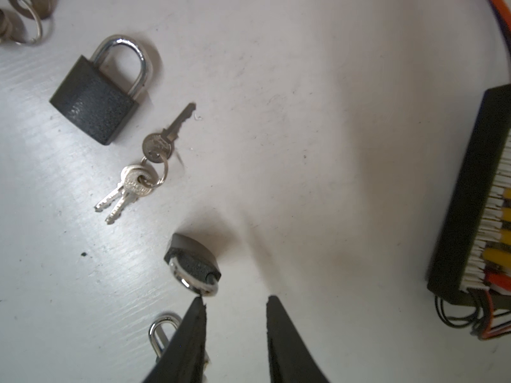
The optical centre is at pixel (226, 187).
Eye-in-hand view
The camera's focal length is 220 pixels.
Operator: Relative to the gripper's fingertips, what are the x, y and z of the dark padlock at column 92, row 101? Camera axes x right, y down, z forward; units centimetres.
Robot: (-7.2, -9.0, 1.4)
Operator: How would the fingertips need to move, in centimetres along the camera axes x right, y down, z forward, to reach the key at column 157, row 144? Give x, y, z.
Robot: (-4.4, -7.3, 2.9)
